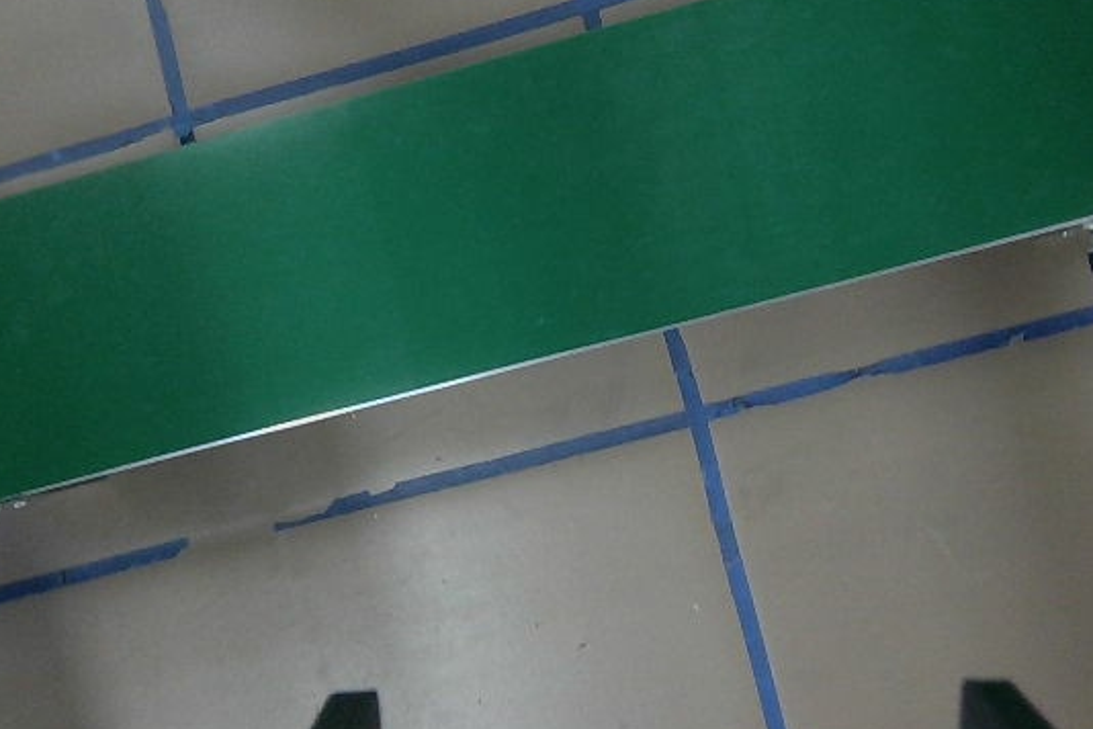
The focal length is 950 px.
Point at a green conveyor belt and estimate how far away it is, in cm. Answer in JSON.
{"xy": [1001, 80], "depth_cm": 44.6}
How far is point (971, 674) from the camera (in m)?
0.523
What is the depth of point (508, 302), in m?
0.461
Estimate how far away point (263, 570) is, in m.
0.549
